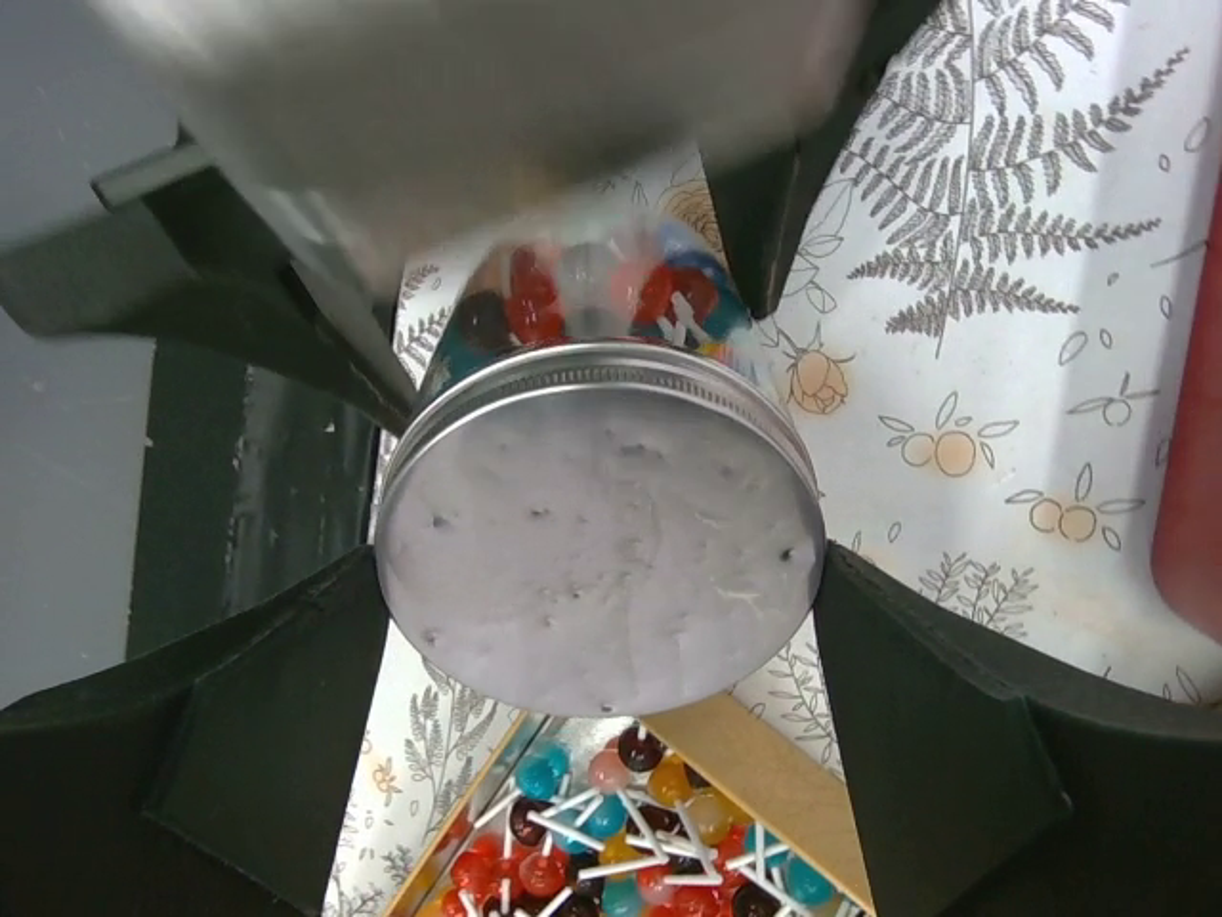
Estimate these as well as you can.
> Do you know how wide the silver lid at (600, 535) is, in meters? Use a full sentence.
The breadth of the silver lid at (600, 535) is about 0.079 meters.
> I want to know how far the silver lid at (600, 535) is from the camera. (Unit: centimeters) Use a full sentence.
The silver lid at (600, 535) has a depth from the camera of 13.4 centimeters.
